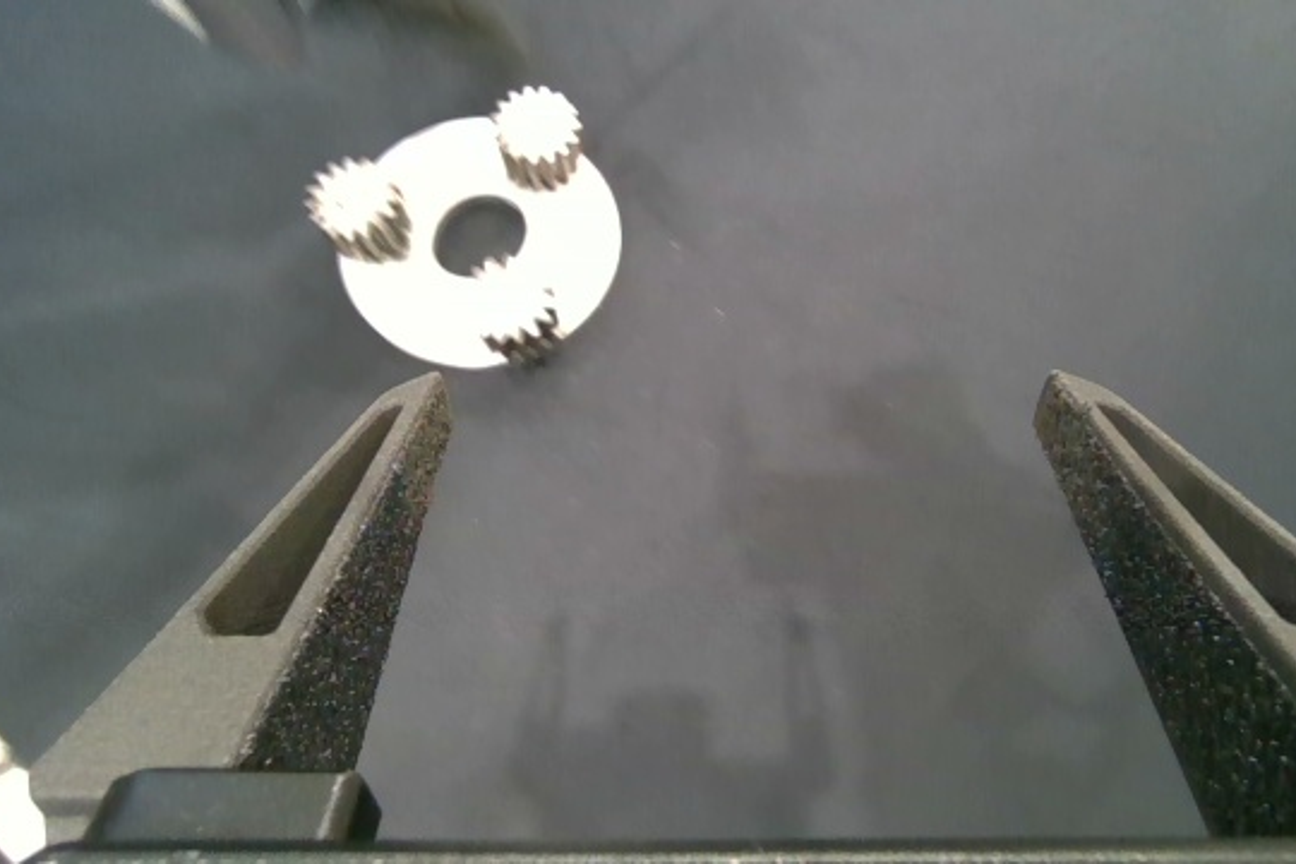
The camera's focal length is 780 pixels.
Find the true width of the gear at column 358, row 214.

0.044 m

What's the depth to the gear at column 358, row 214?

0.371 m

